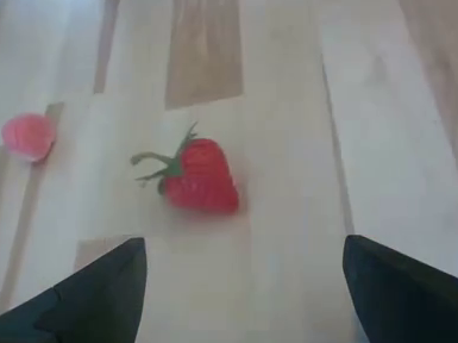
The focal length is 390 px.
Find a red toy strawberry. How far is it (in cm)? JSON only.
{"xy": [196, 184], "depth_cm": 17.1}
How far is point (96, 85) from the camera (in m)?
0.252
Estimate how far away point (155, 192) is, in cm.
19.9
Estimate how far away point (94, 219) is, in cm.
20.3
